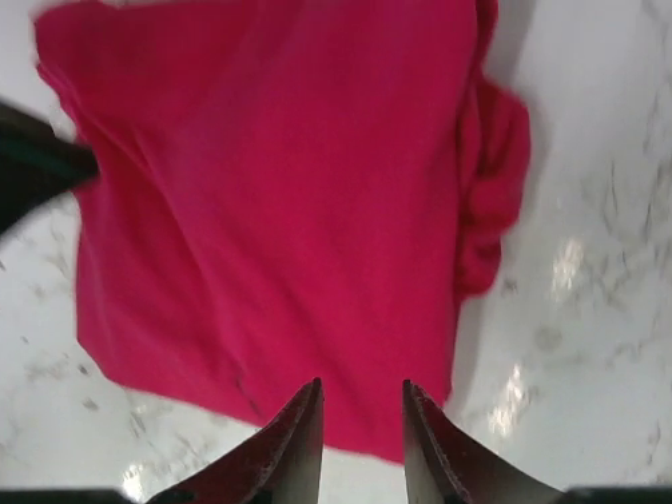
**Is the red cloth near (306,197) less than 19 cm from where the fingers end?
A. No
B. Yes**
B

